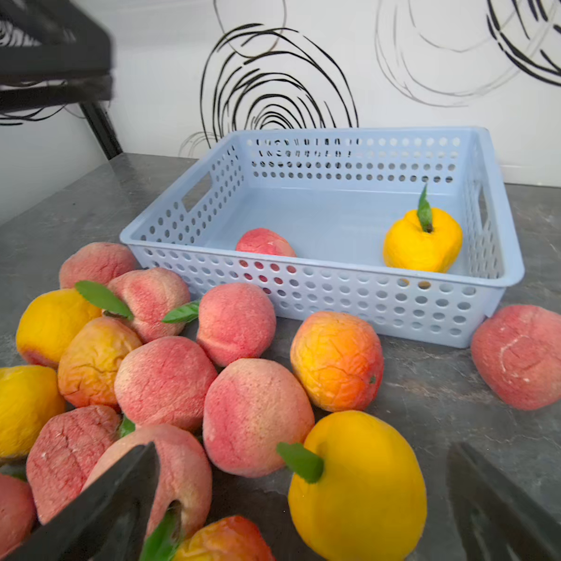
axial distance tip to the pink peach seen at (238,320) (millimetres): 138
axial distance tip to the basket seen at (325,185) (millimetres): 406
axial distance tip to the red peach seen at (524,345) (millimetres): 104
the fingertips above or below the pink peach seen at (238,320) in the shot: below
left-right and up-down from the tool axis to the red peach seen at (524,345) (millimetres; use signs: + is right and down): 144, 40
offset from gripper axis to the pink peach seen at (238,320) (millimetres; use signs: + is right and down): -50, 46
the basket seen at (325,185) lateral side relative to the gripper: right
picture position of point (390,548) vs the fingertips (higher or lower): lower
